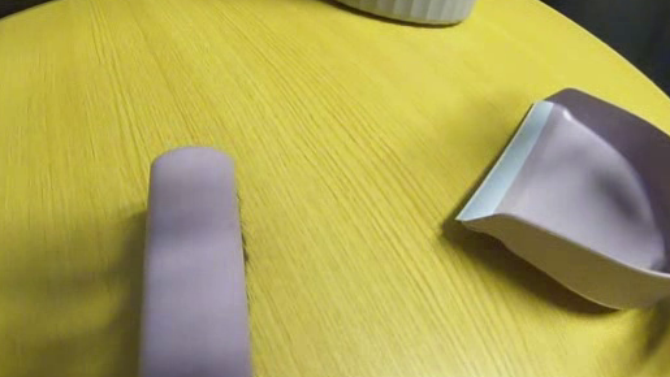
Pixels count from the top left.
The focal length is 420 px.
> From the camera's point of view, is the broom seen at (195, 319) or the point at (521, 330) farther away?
the point at (521, 330)
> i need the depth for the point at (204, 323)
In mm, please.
109 mm
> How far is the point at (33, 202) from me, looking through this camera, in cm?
19.1 cm
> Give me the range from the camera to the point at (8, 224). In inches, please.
7.0 in
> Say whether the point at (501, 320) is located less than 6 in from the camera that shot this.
no
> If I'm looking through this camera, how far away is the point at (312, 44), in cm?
32.9 cm
